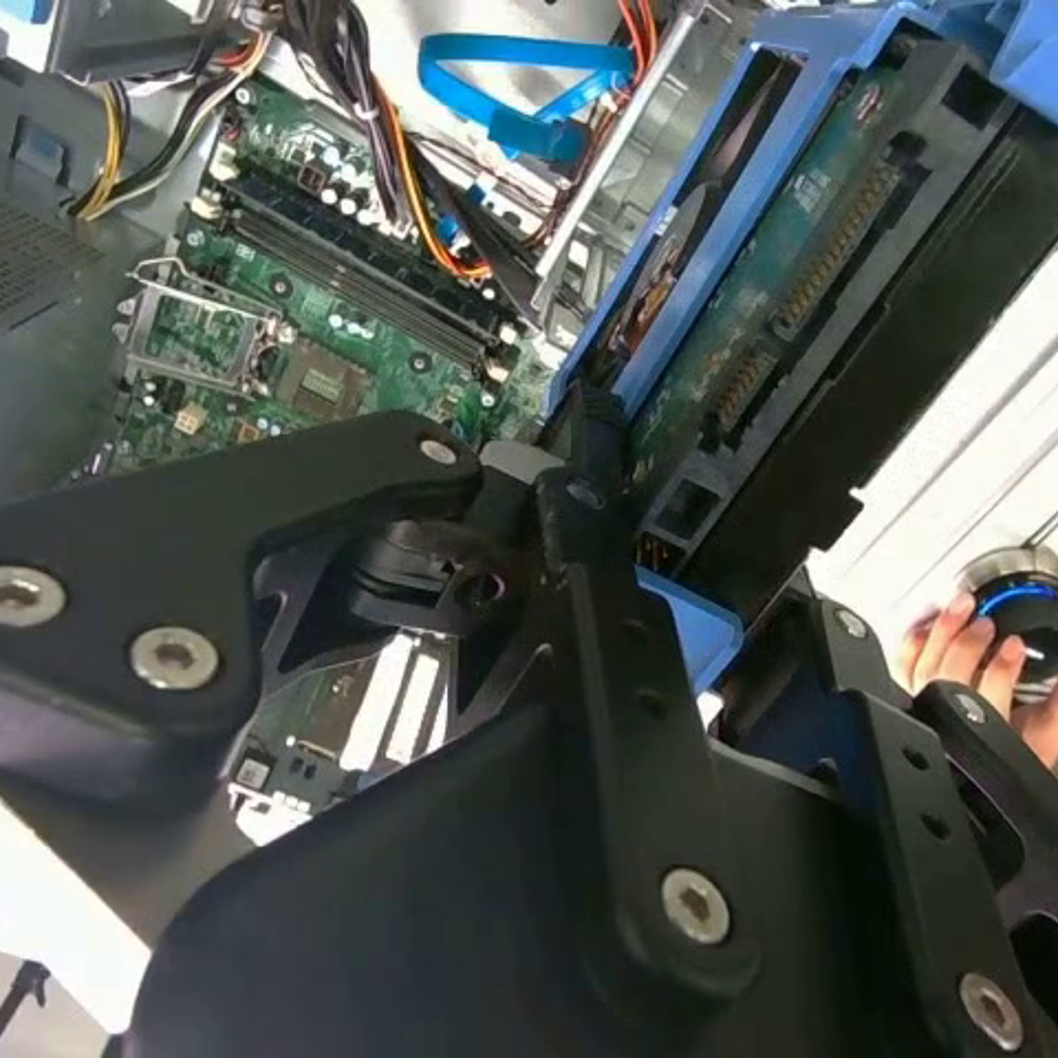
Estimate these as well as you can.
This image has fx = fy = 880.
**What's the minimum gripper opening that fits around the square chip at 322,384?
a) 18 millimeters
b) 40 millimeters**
b

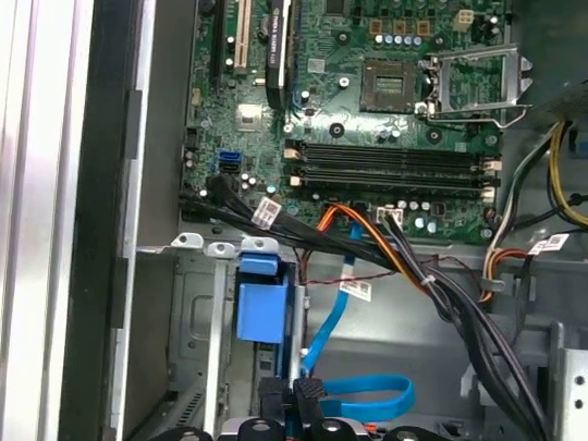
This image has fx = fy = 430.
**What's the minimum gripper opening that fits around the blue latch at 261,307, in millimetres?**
22 millimeters

